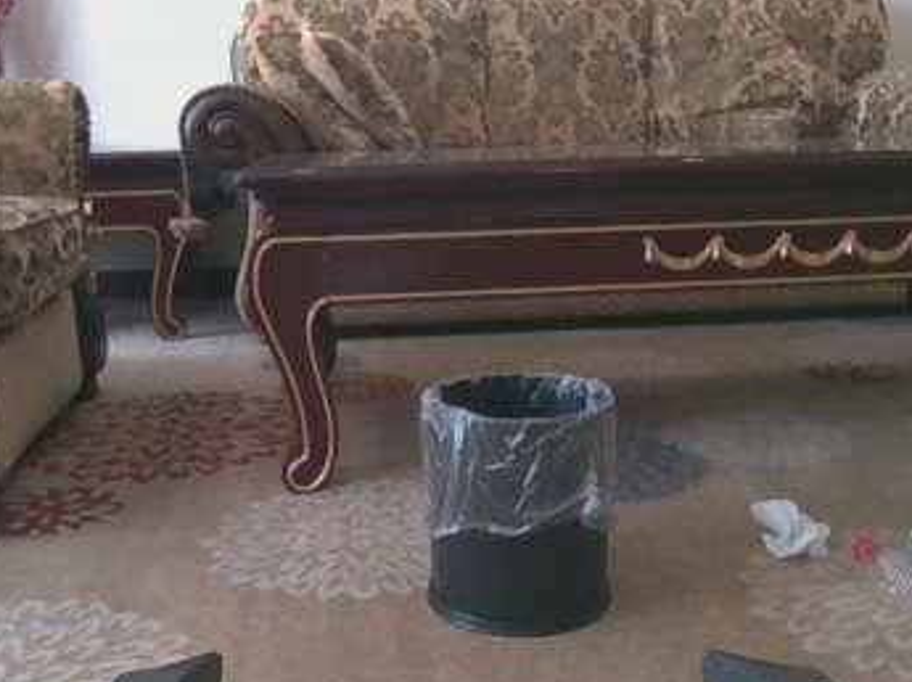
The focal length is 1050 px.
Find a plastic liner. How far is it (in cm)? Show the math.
Position in the image: (522, 448)
Edges: (425, 458), (615, 452)
Apparent size = √((615 - 425)² + (458 - 452)²) = 190 px
True size ≈ 21.6 cm
Depth = focal length · true size / apparent size = 1050 · 21.6 / 190 = 119.4 cm
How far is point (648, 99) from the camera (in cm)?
327.5
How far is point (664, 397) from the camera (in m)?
2.192
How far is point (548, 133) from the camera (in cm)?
322.3
